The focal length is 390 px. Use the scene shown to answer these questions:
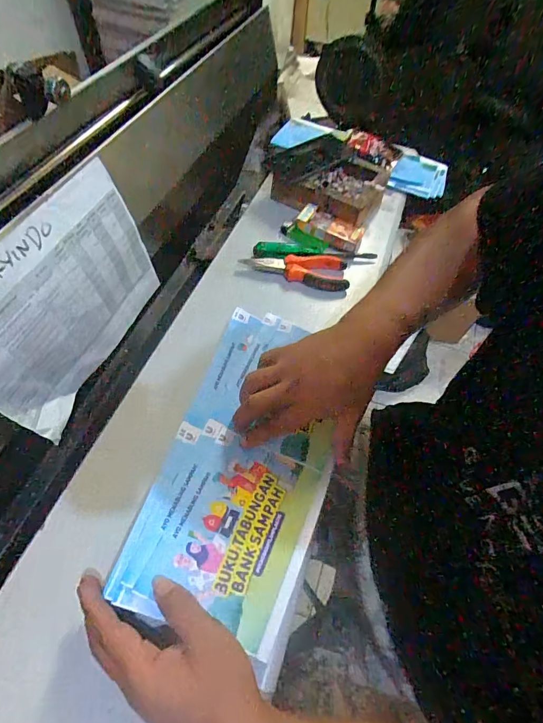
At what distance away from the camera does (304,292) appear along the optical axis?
1.816ft

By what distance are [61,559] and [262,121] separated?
1.332 meters

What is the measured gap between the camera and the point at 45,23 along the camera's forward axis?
2.830 ft

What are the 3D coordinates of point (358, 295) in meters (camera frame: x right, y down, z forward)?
(0.125, -0.094, 0.560)

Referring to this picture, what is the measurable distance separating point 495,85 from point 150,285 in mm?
911

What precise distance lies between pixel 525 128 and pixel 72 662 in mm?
1263

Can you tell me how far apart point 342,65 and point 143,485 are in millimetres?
1329

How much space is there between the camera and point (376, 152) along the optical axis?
0.723 meters

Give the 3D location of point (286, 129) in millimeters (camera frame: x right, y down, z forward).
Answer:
(29, -448, 756)

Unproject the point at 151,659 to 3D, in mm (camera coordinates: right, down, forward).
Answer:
(-83, 206, 270)

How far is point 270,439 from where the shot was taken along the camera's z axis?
38.2 cm

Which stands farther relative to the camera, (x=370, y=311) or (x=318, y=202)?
(x=318, y=202)

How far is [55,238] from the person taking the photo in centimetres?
43.7

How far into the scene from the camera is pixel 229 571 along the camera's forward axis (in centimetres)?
32.6

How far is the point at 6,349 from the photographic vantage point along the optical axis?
403 mm

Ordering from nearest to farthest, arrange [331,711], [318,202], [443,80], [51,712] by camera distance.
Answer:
[51,712] < [331,711] < [318,202] < [443,80]

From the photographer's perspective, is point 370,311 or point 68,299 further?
point 68,299

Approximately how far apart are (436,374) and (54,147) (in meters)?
1.146

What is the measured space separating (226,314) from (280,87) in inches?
44.12

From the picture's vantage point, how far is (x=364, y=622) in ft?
1.375

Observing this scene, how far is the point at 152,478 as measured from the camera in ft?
1.260

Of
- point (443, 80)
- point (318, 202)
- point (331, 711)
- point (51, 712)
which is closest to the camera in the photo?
point (51, 712)

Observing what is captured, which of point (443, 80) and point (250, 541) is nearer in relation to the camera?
point (250, 541)
